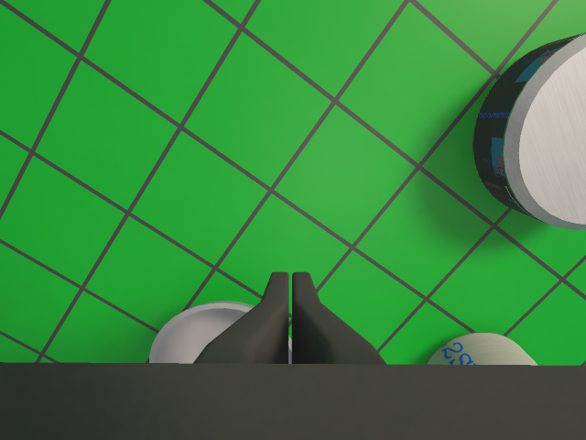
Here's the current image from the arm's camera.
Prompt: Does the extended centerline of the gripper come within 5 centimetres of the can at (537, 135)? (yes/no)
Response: No

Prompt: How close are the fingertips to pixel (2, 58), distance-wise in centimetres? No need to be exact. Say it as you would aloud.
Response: Eighteen centimetres

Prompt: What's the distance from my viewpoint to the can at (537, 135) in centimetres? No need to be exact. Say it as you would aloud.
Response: Fourteen centimetres

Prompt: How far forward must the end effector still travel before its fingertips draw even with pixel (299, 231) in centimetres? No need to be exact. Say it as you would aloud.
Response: Nine centimetres

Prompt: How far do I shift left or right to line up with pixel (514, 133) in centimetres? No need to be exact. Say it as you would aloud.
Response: Right: nine centimetres

